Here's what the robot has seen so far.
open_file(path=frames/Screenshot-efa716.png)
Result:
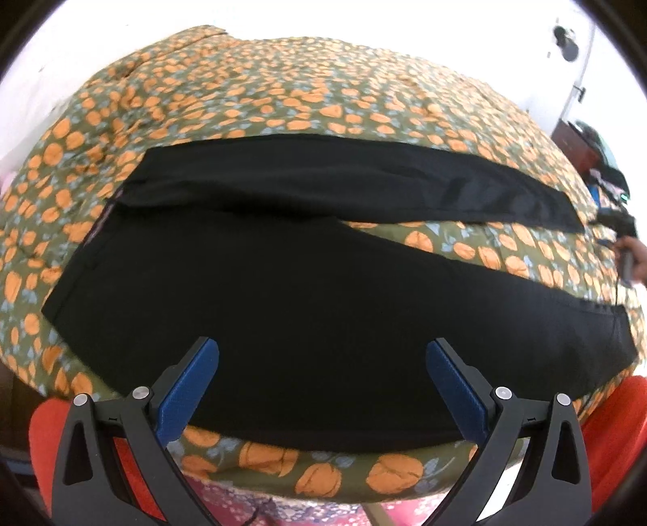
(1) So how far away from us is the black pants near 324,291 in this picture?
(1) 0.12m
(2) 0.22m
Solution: 2
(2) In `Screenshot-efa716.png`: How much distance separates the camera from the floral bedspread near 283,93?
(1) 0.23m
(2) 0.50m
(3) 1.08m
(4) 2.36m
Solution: 2
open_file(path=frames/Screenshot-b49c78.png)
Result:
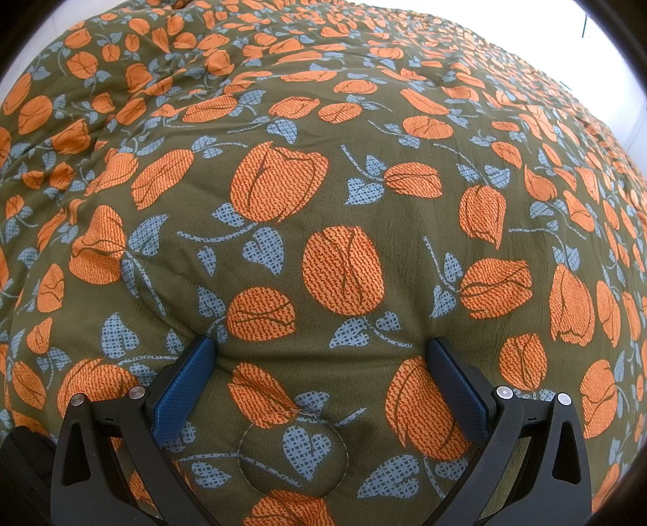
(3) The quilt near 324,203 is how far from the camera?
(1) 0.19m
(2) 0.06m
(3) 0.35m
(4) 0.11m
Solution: 4
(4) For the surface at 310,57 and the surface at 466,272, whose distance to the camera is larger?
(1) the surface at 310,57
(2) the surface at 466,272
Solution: 1
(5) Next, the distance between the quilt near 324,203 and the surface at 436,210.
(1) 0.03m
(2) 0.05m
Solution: 2
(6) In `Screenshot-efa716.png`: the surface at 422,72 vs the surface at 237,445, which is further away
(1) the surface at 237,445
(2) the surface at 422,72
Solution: 2
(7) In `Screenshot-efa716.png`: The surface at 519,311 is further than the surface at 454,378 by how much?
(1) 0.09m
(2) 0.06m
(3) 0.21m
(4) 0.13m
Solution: 4
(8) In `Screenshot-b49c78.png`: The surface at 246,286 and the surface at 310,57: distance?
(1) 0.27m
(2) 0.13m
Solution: 1
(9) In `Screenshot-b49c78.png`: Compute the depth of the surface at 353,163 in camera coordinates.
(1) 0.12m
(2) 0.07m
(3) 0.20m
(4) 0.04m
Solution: 1
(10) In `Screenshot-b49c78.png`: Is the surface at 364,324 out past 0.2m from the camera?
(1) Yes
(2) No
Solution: 2
